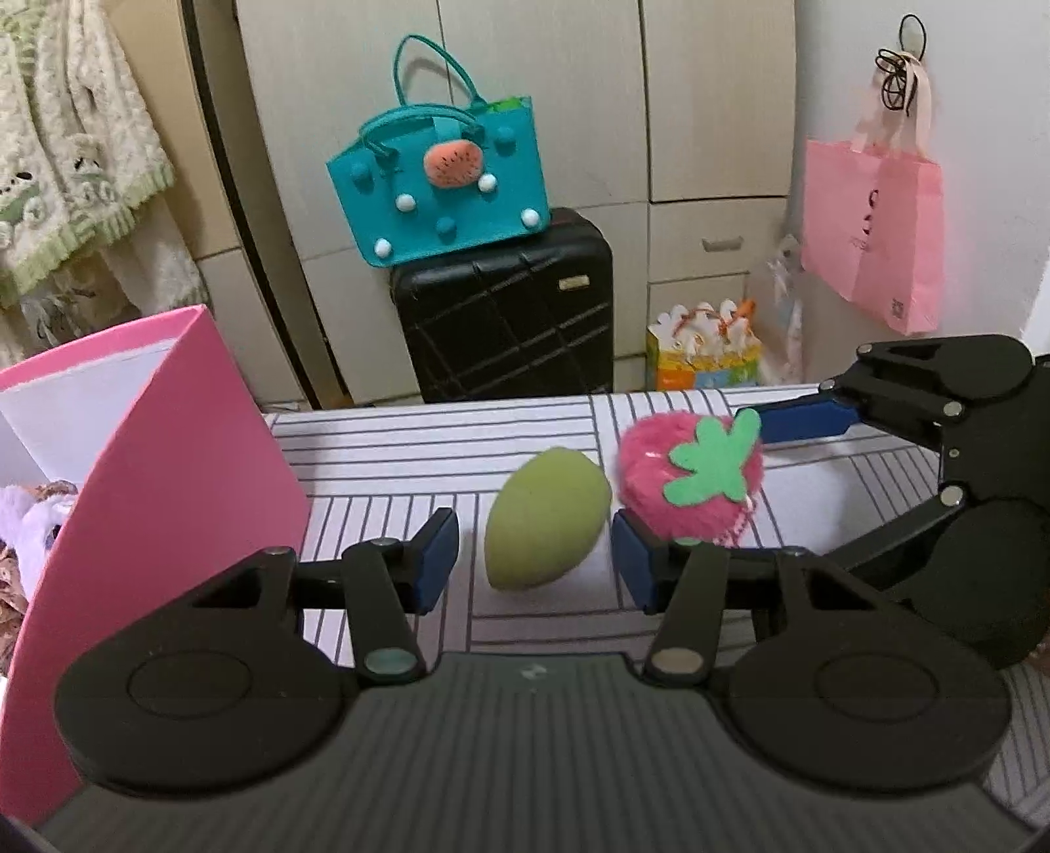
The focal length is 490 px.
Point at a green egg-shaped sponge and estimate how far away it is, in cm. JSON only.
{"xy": [548, 516], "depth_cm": 15.8}
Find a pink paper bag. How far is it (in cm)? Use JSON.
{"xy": [873, 217], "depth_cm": 57.1}
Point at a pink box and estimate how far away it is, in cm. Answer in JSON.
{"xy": [144, 413], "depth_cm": 10.3}
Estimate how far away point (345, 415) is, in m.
0.253
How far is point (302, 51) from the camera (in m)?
0.585
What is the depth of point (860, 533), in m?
0.168
